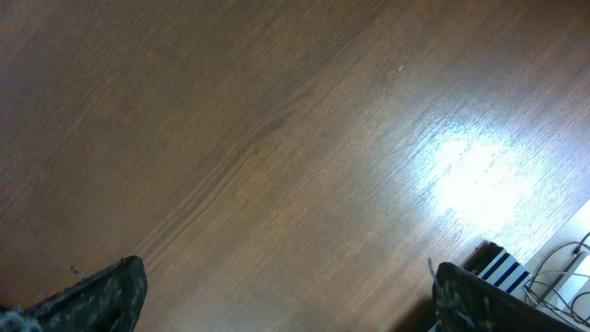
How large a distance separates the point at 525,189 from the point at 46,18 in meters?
0.63

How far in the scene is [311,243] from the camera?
389 mm

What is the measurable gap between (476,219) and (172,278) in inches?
16.12

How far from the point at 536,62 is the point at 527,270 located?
0.27m

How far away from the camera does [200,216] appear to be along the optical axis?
0.37 m

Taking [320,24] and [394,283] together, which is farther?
[394,283]

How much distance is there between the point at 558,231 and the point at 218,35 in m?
0.52

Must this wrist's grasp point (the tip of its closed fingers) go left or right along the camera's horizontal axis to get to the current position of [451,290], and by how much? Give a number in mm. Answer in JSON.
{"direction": "right", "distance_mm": 46}

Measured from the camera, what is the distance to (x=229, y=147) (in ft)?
1.20

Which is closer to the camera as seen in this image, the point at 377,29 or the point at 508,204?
the point at 377,29

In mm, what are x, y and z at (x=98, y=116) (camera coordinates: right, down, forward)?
(-230, -57, 351)

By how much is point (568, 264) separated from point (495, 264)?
0.467ft

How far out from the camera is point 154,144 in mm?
360

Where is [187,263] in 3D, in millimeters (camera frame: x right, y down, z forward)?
(-134, 126, 380)

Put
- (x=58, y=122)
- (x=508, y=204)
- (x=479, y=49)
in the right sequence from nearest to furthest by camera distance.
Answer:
(x=58, y=122)
(x=479, y=49)
(x=508, y=204)

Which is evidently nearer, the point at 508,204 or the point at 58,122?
the point at 58,122

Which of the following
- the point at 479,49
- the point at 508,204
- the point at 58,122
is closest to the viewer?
the point at 58,122

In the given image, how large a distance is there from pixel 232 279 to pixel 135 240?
5.17 inches

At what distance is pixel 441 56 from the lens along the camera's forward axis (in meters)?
0.37

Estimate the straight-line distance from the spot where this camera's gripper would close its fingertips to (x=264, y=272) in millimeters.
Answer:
315

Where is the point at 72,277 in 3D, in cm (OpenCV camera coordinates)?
(-27.6, 14.1, 37.2)

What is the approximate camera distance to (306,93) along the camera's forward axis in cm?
36.6

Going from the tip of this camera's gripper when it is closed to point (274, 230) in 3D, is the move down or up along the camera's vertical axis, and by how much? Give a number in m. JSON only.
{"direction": "down", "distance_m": 0.049}

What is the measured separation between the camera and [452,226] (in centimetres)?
40.1

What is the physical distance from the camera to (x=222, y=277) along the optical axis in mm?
386

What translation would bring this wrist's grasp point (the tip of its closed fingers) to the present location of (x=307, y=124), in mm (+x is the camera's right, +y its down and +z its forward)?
(19, -85, 275)

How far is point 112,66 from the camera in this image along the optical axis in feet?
1.14
